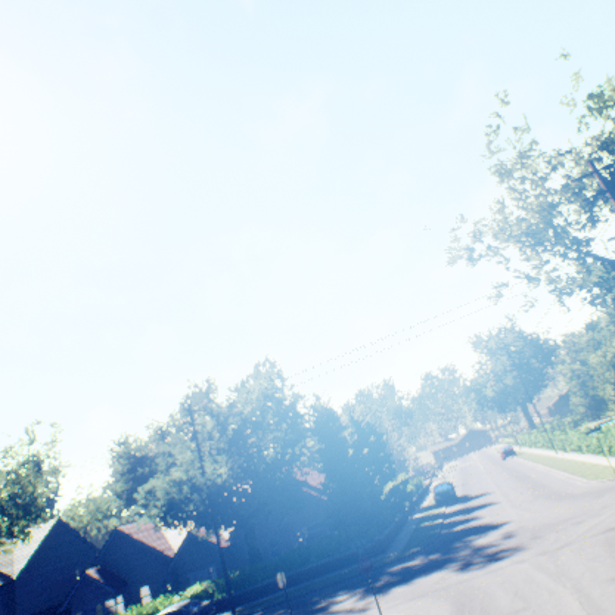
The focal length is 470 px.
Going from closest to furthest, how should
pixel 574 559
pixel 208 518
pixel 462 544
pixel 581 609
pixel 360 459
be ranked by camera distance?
pixel 581 609 < pixel 574 559 < pixel 462 544 < pixel 208 518 < pixel 360 459

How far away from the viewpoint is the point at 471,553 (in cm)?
1988

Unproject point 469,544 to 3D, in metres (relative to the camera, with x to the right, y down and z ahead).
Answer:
(7.61, 10.93, 21.58)

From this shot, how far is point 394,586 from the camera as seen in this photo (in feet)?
64.5

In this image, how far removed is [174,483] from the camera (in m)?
32.1

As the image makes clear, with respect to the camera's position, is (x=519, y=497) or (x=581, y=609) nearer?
(x=581, y=609)

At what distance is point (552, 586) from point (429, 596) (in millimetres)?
4919

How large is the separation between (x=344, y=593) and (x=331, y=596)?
874 millimetres

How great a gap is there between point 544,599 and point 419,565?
1033cm

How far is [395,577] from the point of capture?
69.3 feet

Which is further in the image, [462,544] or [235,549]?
[235,549]

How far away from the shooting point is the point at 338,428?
3354cm

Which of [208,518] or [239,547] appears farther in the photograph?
[239,547]

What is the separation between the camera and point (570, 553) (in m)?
14.7

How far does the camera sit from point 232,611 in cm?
2708

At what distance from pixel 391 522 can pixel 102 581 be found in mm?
25119

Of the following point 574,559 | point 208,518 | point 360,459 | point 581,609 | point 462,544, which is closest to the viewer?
point 581,609

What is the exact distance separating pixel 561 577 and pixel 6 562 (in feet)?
170

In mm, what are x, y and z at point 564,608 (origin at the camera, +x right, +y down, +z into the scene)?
(6239, 7237, 11104)

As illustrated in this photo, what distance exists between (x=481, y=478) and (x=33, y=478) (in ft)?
145

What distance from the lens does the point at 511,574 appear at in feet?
49.6

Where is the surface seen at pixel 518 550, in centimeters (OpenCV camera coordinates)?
(803, 914, 1743)

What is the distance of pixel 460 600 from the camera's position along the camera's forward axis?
14588 mm
